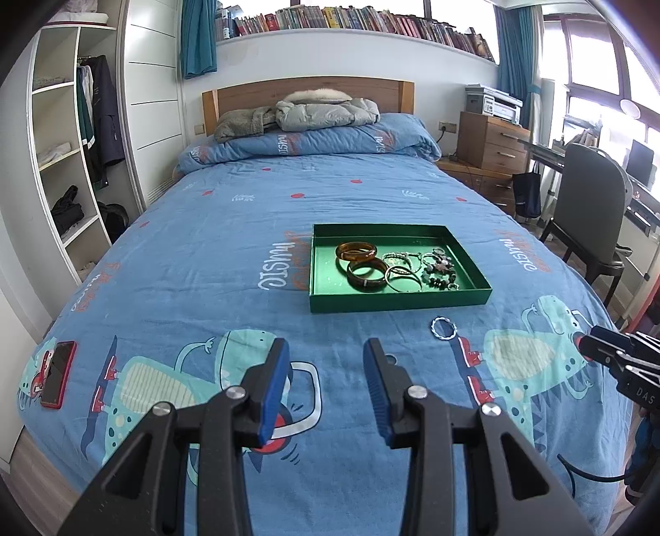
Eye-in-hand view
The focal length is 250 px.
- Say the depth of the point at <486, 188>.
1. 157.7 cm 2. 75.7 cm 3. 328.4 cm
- 1
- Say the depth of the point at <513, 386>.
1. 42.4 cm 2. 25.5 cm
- 2
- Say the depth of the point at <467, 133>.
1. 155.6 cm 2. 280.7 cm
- 1
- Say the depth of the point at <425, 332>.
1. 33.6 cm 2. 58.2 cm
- 1
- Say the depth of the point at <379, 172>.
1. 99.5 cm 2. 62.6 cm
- 1
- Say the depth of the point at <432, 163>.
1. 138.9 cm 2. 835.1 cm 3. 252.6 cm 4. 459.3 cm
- 1
